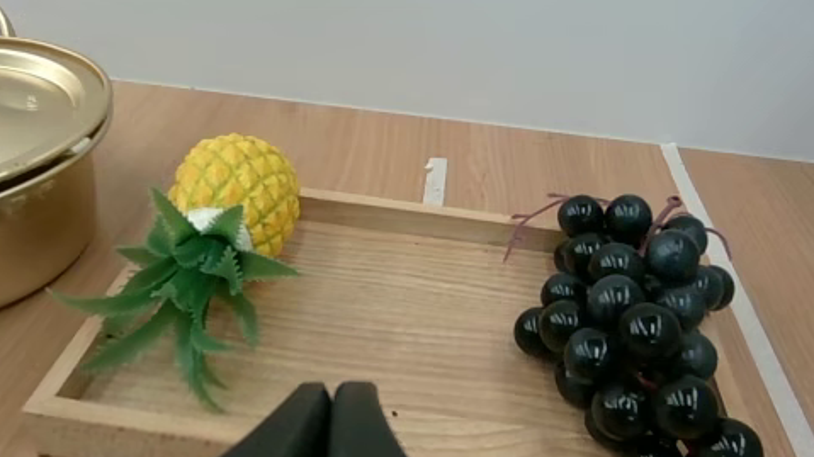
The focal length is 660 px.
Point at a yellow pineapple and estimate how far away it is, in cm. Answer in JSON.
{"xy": [233, 169], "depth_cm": 28.5}
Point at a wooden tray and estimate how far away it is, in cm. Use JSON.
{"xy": [403, 303], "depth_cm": 31.0}
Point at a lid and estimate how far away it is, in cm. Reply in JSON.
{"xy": [19, 99], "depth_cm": 31.0}
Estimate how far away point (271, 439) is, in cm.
9.0
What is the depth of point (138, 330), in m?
0.245
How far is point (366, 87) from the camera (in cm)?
47.7
